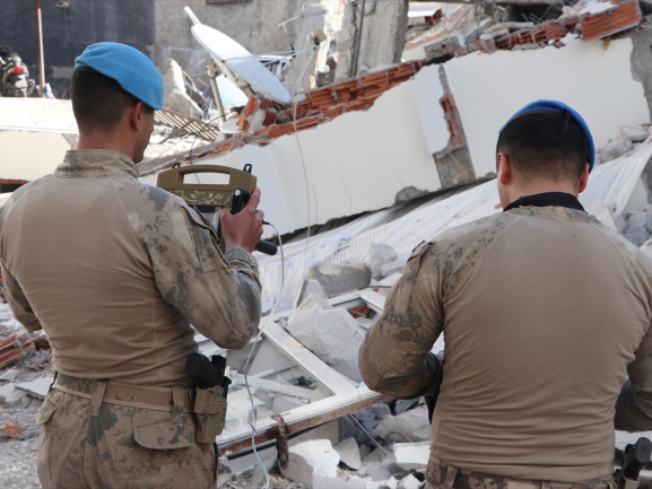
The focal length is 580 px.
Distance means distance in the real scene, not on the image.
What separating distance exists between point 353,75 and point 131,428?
788 cm

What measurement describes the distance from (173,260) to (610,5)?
6335 mm

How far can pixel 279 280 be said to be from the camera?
503 cm

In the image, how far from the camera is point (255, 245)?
151 cm

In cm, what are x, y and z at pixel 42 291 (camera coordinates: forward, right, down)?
(129, -63, 11)

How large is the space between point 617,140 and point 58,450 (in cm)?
579

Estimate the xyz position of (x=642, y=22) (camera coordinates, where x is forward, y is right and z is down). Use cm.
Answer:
(603, 335, -236)

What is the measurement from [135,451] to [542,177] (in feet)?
3.49

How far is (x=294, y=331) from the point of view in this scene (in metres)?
3.15

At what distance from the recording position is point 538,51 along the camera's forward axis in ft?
20.8

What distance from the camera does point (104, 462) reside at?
128 centimetres

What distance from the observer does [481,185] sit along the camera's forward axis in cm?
587

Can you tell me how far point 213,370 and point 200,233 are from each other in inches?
13.2

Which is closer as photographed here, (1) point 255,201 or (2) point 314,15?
(1) point 255,201

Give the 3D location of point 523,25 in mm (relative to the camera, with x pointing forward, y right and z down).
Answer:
(7025, 2432, -2696)

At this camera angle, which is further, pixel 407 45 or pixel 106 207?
pixel 407 45

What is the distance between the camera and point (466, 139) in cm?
664

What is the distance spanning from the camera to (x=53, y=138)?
31.0ft

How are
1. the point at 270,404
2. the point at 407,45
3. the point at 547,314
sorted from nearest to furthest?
1. the point at 547,314
2. the point at 270,404
3. the point at 407,45

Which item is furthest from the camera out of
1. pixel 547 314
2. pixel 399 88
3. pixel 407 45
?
pixel 407 45

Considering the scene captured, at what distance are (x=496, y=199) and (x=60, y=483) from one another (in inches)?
184

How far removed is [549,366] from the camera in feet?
3.57

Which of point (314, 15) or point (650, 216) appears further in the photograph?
point (314, 15)
